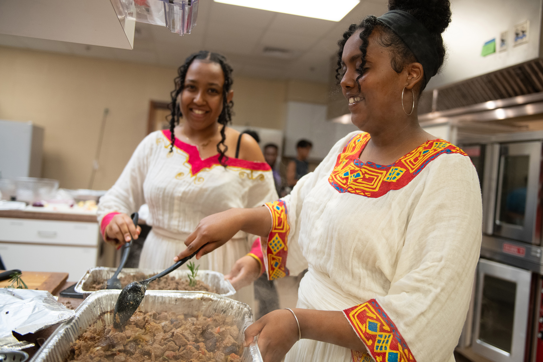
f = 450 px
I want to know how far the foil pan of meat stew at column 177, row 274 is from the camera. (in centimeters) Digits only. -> 134.3
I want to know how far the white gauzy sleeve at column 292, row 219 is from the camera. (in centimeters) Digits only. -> 116.6
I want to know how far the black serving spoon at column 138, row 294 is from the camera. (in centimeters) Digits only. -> 102.0
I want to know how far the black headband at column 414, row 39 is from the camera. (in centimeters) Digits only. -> 92.3
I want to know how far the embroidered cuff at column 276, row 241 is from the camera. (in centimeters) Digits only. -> 116.9
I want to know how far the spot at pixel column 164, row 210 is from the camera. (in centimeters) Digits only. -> 148.6
